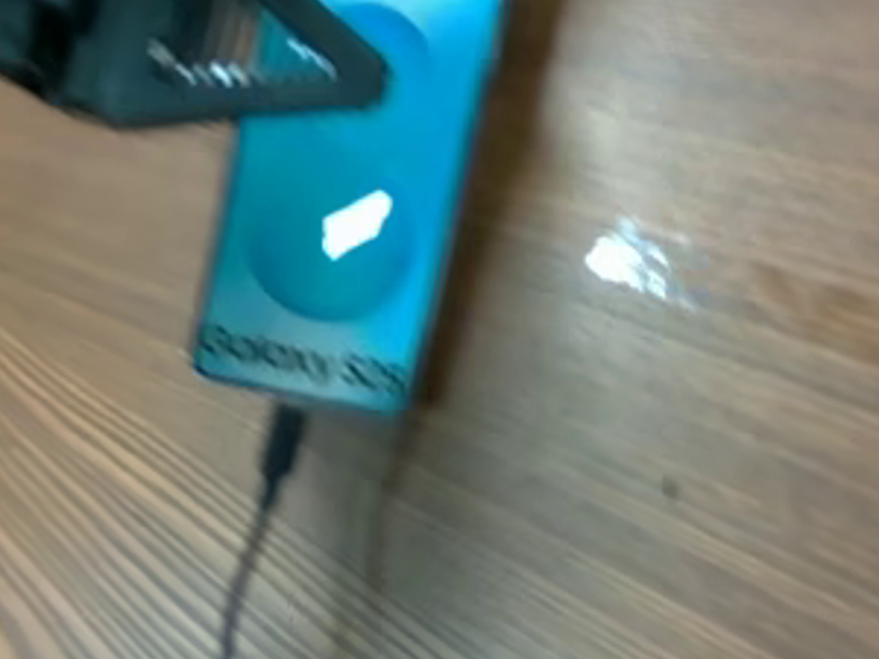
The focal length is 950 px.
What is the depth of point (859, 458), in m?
0.227
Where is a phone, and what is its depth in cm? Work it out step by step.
Position in the image: (344, 188)
Endpoints: (242, 134), (463, 181)
Size in pixels = sqrt((463 - 242)^2 + (181 - 134)^2) = 226 px
Actual size ≈ 6.7 cm
Distance = focal length * actual size / size in pixels = 950 * 6.7 / 226 = 28.2 cm
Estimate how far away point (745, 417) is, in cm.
24.4
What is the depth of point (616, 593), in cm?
25.9
